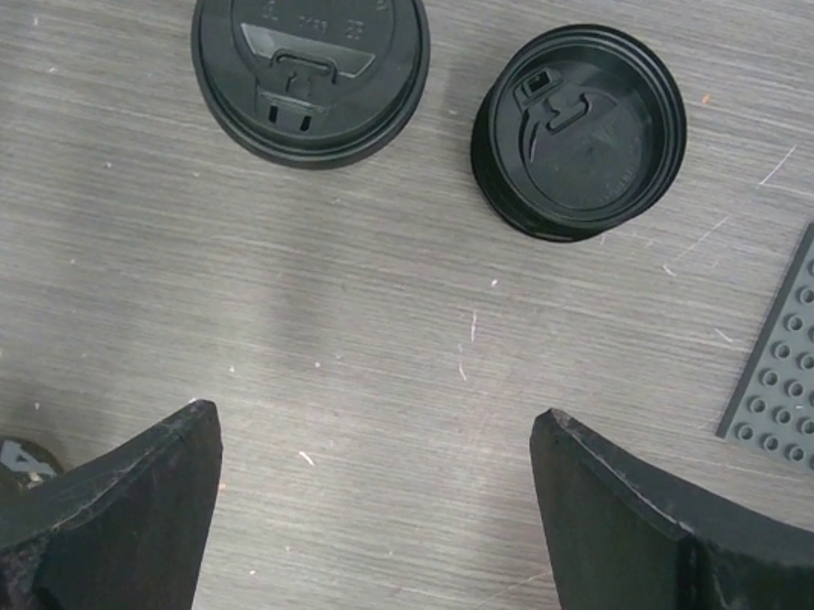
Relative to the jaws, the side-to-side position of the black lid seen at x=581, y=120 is 9.4 cm to the right.
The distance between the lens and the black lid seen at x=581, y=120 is 30.7 cm.
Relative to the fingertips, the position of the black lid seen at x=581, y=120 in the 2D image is higher.
